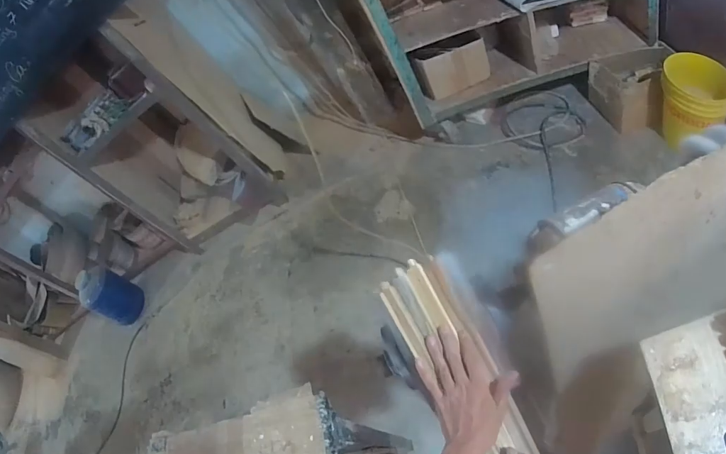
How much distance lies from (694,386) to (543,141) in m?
1.565

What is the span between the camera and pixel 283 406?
86.3 cm

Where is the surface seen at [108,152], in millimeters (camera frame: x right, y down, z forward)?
(-1216, -423, 1840)

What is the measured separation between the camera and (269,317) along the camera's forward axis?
1.972 metres

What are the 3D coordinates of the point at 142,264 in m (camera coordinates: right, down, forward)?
(-1.400, 0.175, 2.526)

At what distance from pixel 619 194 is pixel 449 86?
4.434ft

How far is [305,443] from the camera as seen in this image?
0.806 m

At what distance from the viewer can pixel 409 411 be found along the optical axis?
4.910 feet

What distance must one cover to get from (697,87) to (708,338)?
146.3 centimetres

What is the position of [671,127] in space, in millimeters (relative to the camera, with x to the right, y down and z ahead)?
(1263, -500, 1481)

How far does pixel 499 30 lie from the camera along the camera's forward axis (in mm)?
1803

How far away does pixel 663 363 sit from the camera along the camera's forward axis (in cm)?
53.4

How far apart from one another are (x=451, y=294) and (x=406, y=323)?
8.3cm

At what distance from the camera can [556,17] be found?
1885 millimetres

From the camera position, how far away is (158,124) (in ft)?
6.887

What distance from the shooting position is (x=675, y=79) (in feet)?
4.585
